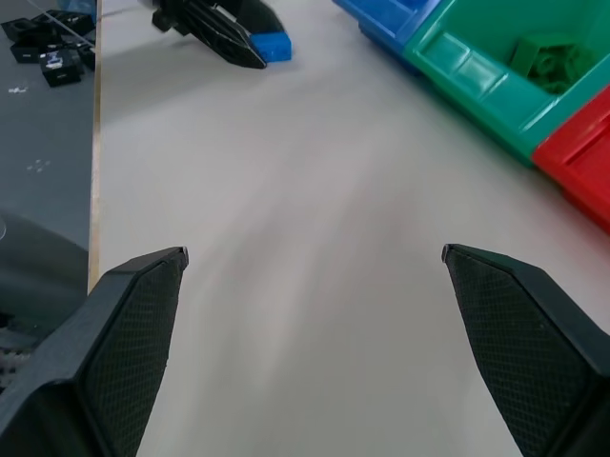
Euclidean distance the surface at [503, 156] to the surface at [224, 392]: 203 millimeters.
the surface at [232, 61] depth value: 300 millimeters.
which nearer the surface at [170, 269] vs the surface at [216, 226]: The surface at [170, 269].
farther of the surface at [224, 392] and the surface at [503, 156]: The surface at [503, 156].
depth at the surface at [228, 383]: 143 millimeters.
